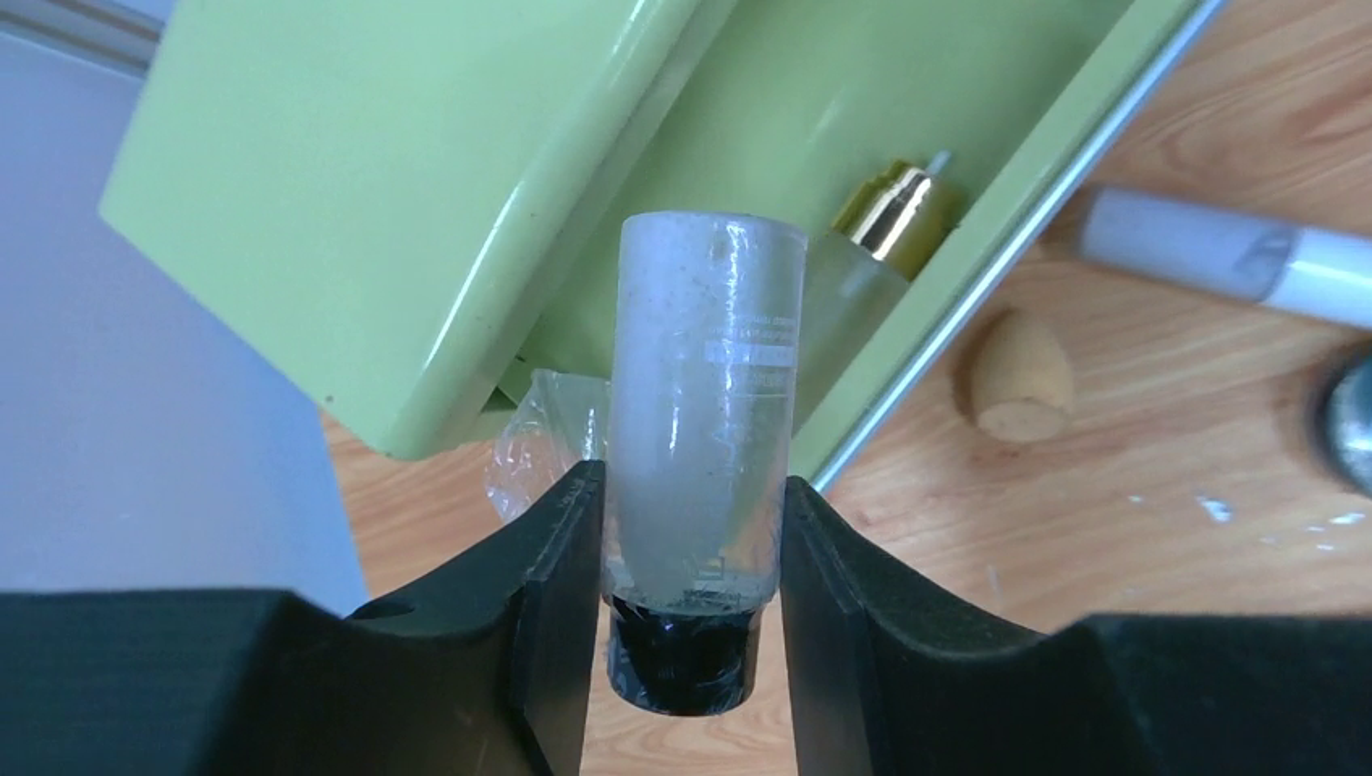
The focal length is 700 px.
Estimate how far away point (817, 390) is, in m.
0.243
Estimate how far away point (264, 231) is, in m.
0.217
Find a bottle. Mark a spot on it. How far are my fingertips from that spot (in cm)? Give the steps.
Where the fingertips would meet: at (694, 482), depth ~ 14.9 cm
Bottle: at (1283, 265), depth ~ 24.6 cm
Forward = object depth - fingertip depth = 24.6 - 14.9 = 9.7 cm
Right of the fingertips ~ 21.0 cm
Down from the fingertips ~ -6.5 cm
Distance = sqrt(forward**2 + right**2 + down**2) = sqrt(9.7**2 + 21.0**2 + (-6.5)**2) = 24.0 cm
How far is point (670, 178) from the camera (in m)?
0.285
